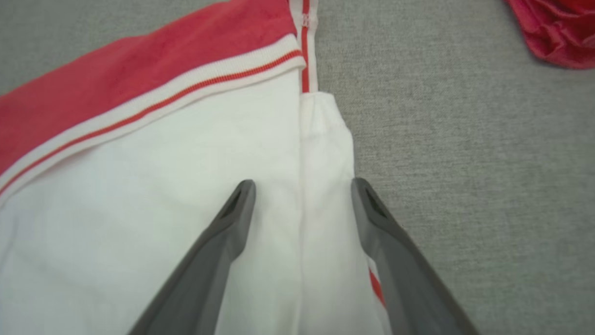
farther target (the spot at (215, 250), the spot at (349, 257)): The spot at (349, 257).
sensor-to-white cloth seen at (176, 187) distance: 10.8 cm.
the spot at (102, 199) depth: 10.9 cm.
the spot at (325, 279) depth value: 9.6 cm.
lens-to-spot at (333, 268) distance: 9.7 cm.
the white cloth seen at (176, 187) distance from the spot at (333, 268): 7.8 cm.
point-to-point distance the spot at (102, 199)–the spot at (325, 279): 10.8 cm.
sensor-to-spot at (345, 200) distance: 10.3 cm.
